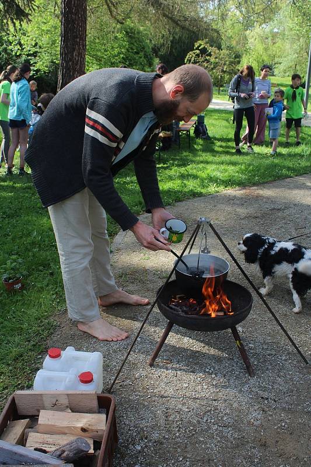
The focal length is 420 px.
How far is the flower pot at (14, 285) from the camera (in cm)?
402.3
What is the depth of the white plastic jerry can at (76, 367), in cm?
259.6
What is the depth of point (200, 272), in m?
2.986
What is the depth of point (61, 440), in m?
2.029
